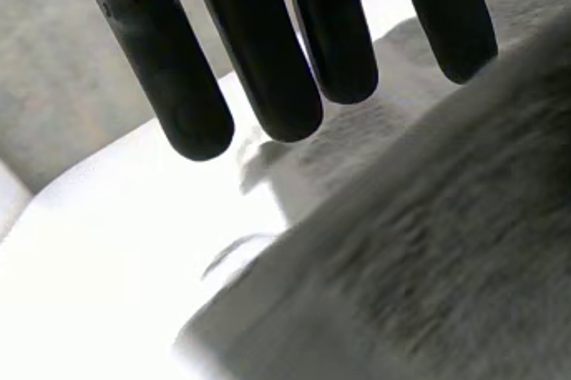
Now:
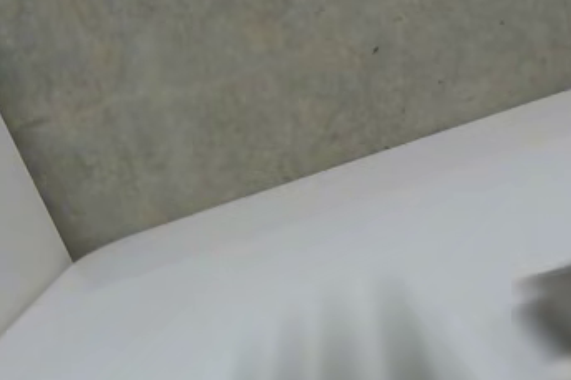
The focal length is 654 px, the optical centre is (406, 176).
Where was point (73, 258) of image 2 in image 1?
[33, 192]
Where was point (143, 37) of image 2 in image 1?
out of view
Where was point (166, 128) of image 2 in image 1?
[88, 45]
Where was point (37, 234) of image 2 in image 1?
out of view
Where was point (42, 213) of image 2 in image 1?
out of view
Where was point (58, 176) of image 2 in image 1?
out of view
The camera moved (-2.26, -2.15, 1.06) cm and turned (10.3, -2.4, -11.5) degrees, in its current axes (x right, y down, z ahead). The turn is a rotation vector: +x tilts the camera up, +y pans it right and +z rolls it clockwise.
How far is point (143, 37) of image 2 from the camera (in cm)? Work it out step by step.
In image 1: out of view, so can't triangulate
Depth by eye ≈ 61.9 cm
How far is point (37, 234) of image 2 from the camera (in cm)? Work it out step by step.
In image 1: out of view, so can't triangulate
Depth by eye ≈ 60.4 cm
